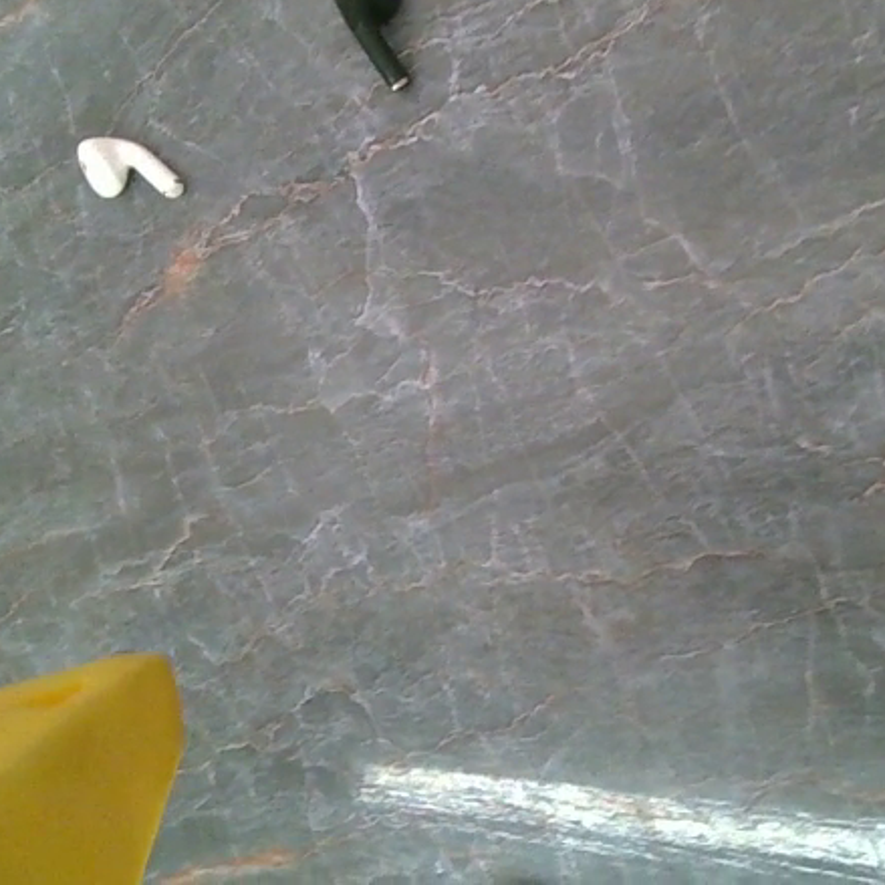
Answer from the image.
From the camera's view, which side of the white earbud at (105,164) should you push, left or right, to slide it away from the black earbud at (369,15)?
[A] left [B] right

B

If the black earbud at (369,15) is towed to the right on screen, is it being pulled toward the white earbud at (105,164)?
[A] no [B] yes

A

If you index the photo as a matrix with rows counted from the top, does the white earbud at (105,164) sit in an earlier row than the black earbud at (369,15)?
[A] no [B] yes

A

